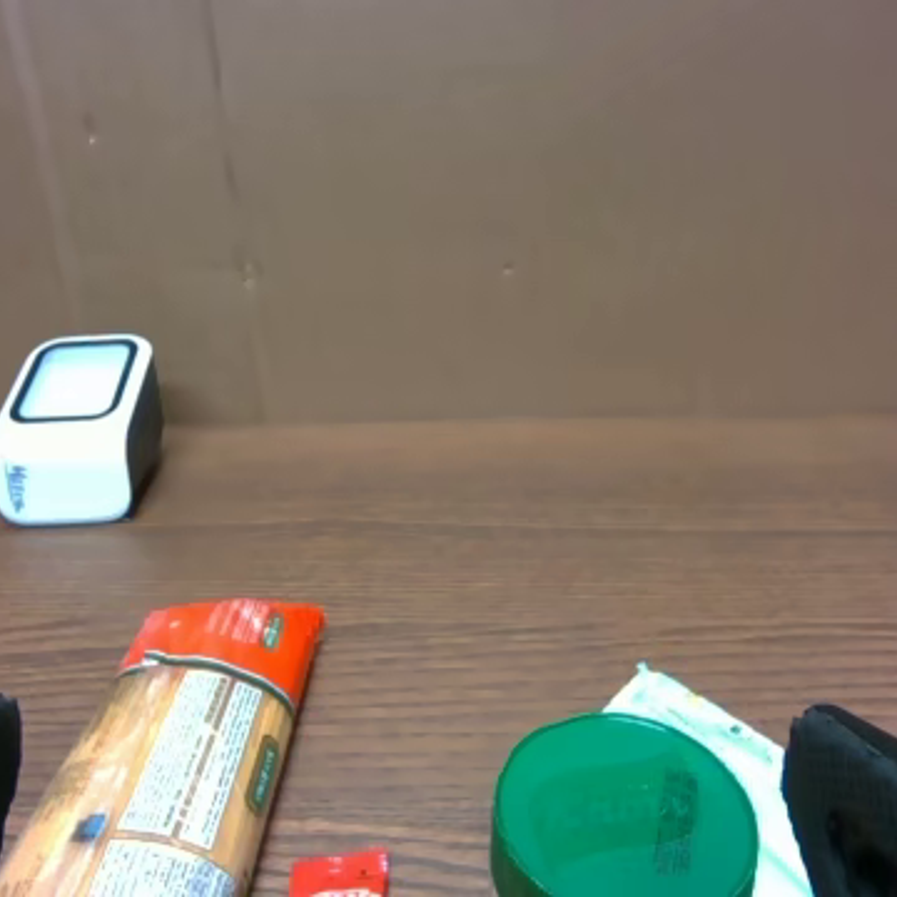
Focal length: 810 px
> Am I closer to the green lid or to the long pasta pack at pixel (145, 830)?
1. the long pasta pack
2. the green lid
2. the green lid
